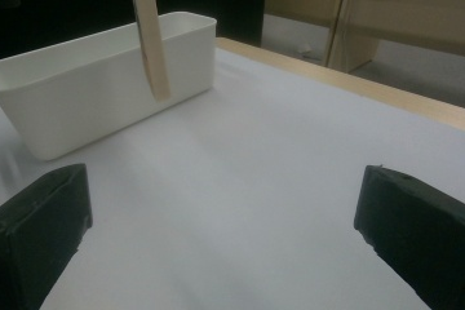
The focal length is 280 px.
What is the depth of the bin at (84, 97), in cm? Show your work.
Real span ≈ 26.3 cm
Edges: (8, 117), (216, 26)
Apparent span = √((216 - 8)² + (117 - 26)²) = 227 px
Depth = focal length × real span / apparent span = 280 × 26.3 / 227 = 32.4 cm
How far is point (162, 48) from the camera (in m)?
0.181
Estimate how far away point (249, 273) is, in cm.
20.6
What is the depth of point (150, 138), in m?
0.341
